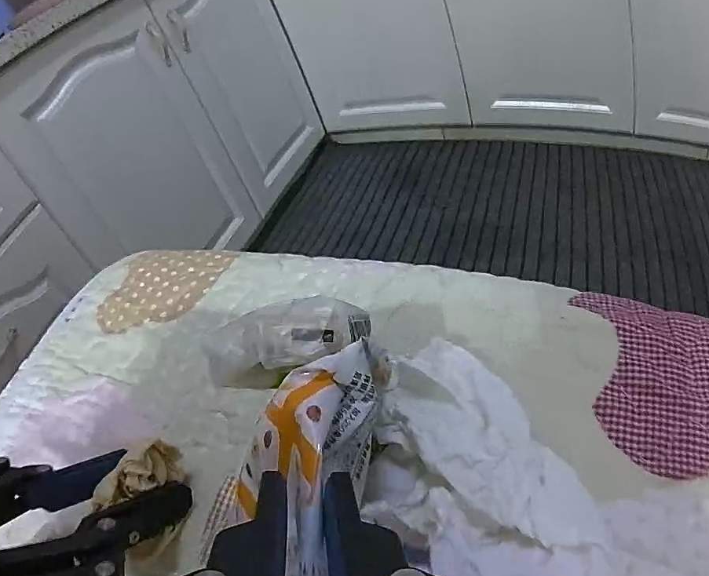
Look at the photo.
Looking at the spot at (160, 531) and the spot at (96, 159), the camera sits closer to the spot at (160, 531).
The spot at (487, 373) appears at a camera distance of 18.9 centimeters.
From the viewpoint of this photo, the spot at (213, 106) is 100.8 centimeters away.
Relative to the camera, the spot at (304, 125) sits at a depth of 137.6 centimeters.
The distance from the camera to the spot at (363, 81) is 131.1 centimeters.
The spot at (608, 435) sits 16.9 centimeters from the camera.
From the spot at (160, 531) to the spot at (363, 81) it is 133.8 centimeters.
